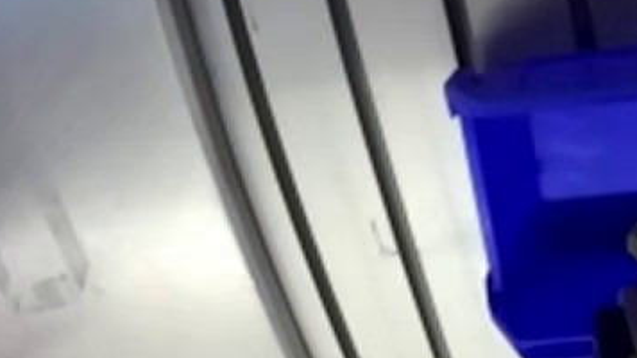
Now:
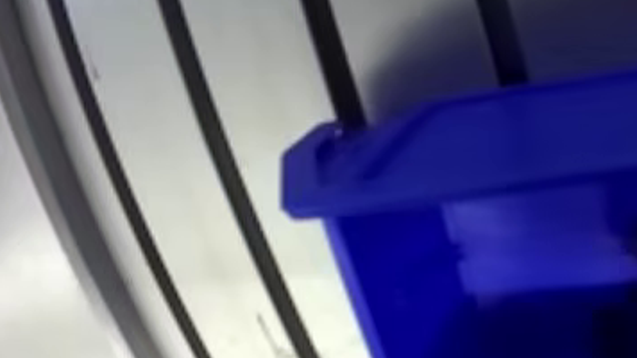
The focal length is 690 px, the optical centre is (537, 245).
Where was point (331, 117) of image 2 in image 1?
[456, 66]
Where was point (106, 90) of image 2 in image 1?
[261, 38]
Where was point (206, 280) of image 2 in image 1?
[330, 192]
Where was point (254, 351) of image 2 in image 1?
[362, 251]
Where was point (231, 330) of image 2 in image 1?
[345, 234]
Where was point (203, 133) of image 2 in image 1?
[347, 75]
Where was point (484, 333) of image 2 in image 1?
[554, 226]
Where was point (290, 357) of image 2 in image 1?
[393, 253]
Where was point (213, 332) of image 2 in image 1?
[328, 236]
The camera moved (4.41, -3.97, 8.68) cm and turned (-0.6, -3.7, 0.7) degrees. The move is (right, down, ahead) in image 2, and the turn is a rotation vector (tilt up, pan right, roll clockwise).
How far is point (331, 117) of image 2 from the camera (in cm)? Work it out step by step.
Match in image 1: (456, 66)
Lens distortion: too large to triangulate
Depth by eye ~ 19.6 cm
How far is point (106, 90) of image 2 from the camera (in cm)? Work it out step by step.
Match in image 1: (261, 38)
Lens distortion: too large to triangulate
Depth by eye ~ 19.9 cm
